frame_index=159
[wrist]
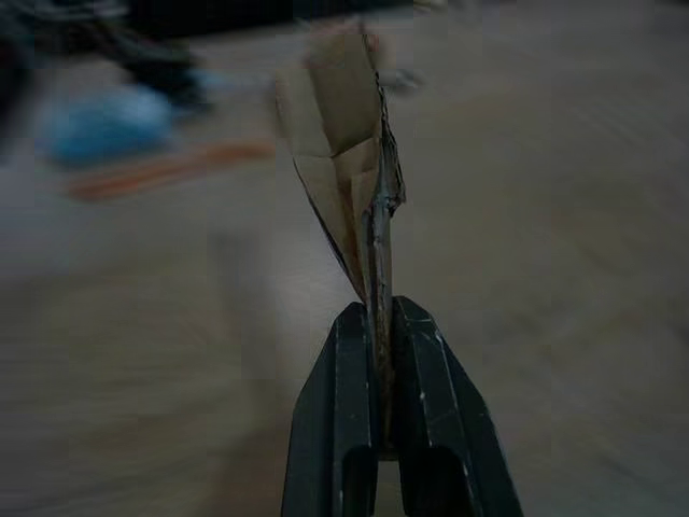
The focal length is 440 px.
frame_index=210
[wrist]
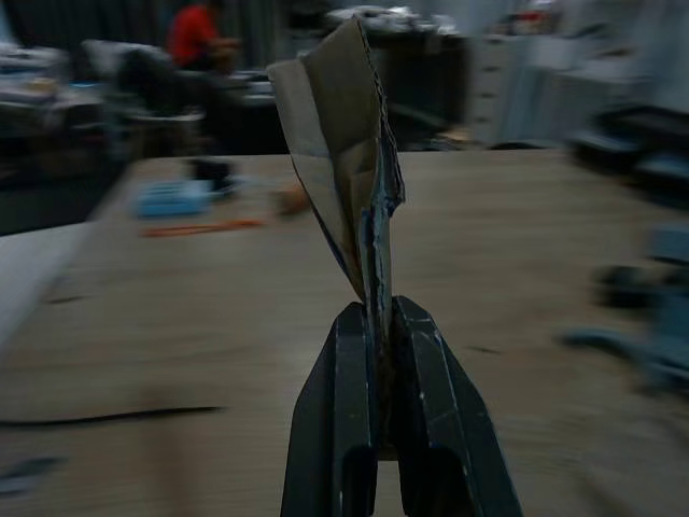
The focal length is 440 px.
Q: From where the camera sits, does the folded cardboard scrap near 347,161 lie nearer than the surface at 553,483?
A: yes
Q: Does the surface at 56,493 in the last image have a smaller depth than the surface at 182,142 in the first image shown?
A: yes
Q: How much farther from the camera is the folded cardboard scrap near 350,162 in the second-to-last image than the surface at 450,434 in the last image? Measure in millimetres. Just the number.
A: 55
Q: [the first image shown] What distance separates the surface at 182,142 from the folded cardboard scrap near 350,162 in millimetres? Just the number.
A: 239
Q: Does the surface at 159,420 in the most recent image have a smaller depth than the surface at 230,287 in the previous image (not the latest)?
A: no
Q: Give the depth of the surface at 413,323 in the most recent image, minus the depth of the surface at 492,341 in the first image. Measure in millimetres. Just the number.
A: -96
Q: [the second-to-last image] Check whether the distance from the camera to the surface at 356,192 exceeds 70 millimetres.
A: yes
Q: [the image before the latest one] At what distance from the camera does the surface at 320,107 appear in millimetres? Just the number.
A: 131
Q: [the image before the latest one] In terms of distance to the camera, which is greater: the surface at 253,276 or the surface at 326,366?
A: surface at 253,276
